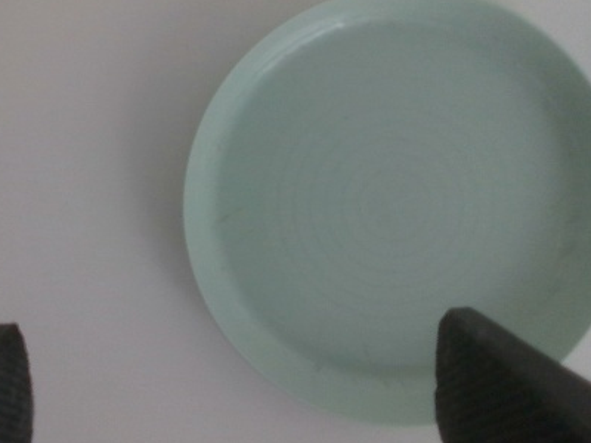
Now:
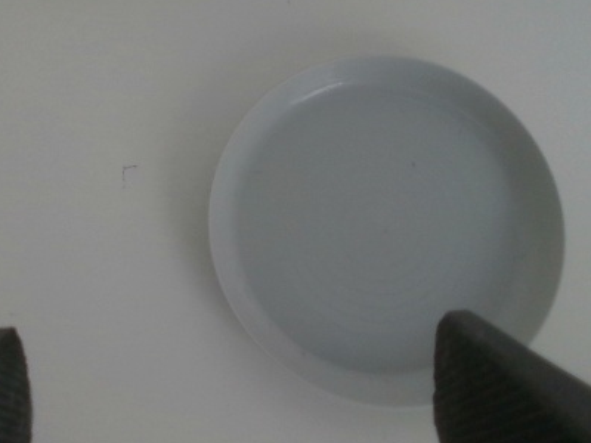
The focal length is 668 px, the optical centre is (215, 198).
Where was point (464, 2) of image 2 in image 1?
out of view
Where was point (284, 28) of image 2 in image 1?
out of view
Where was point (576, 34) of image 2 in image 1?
out of view
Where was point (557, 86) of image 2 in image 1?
out of view
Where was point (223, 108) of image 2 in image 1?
out of view
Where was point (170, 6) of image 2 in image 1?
out of view
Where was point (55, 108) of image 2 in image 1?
out of view
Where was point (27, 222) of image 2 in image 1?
out of view
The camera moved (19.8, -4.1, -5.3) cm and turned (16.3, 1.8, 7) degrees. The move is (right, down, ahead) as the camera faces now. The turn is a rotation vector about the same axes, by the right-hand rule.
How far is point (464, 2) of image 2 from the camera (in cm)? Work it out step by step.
Same point in image 1: out of view, so can't triangulate
Depth ≈ 42.2 cm
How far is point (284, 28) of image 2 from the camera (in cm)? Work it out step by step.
Same point in image 1: out of view, so can't triangulate
Depth ≈ 41.1 cm
